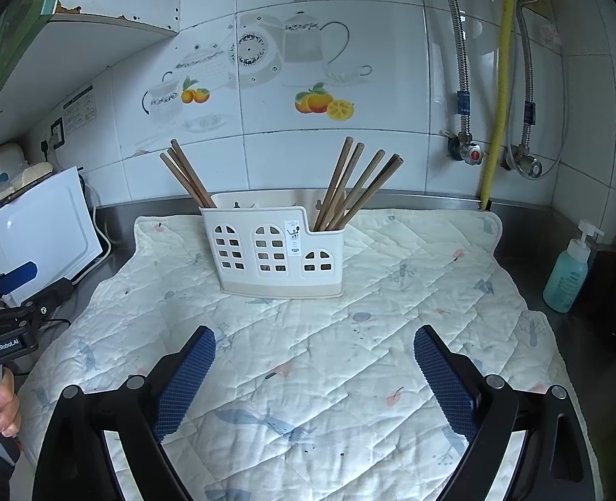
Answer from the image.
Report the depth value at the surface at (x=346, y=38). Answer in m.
around 0.328 meters
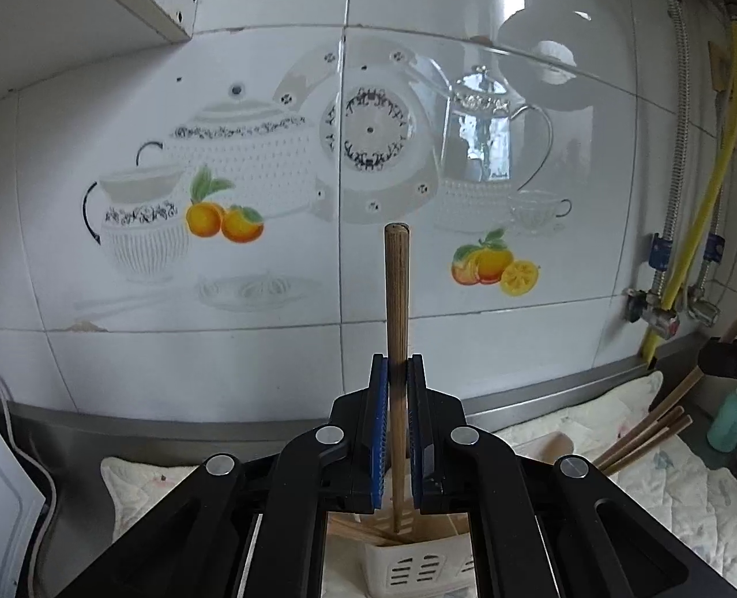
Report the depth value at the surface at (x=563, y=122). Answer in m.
around 0.274 meters
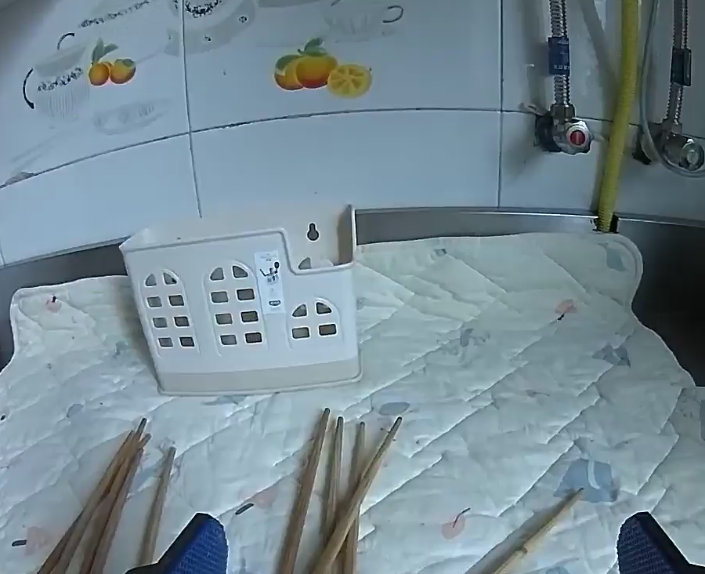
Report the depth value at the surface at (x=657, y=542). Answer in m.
around 0.072 meters
